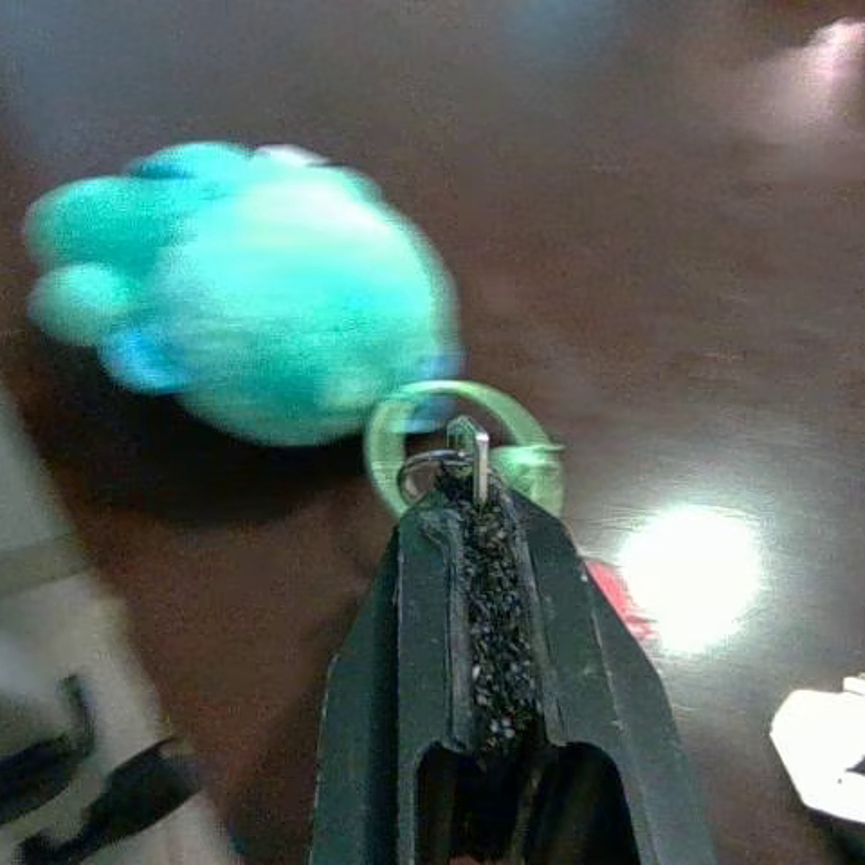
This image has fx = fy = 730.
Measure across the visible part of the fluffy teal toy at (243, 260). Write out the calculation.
Real size: about 6.8 cm
Edge pixels: (243, 148), (243, 437)
Apparent size = 437 - 148 = 289 px
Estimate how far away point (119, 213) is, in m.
0.16
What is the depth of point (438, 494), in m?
0.10
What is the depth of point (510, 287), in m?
0.21
